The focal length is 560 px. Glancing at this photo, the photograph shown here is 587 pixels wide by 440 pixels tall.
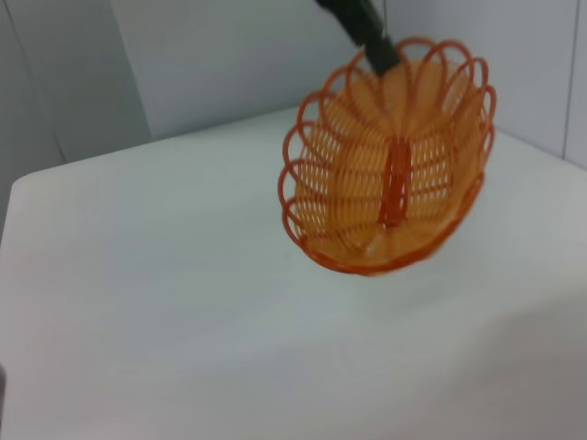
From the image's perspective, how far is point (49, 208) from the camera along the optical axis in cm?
69.8

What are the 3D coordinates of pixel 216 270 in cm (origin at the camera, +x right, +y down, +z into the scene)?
(-7.1, 4.6, 52.0)

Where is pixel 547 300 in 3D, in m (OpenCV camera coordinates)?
(0.186, 0.060, 0.415)

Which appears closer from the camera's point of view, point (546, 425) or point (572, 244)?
point (546, 425)

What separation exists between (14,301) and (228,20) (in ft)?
1.636

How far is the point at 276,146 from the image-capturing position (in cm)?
76.7

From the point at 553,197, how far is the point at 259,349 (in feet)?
1.055

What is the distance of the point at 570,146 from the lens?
59.5 cm

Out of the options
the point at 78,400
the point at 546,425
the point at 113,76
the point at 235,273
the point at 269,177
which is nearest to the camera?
the point at 546,425

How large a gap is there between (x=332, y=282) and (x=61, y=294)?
250 millimetres

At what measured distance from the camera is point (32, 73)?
89.8 centimetres

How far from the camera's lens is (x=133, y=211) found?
25.82 inches

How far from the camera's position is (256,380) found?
1.277ft

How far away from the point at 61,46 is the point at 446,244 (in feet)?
2.260

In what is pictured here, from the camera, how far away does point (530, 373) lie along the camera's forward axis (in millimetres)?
359

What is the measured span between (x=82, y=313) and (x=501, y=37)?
0.535 m

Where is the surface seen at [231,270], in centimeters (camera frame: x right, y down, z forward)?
(-5.7, 4.6, 51.6)

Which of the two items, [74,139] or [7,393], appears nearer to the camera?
[7,393]

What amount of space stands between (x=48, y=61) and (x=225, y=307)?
62.1 cm

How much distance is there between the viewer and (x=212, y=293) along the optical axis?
1.606ft

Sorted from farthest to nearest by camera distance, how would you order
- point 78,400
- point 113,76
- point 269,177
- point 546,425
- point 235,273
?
point 113,76 → point 269,177 → point 235,273 → point 78,400 → point 546,425

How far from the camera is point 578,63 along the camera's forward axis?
1.819 ft

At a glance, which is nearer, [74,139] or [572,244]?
[572,244]
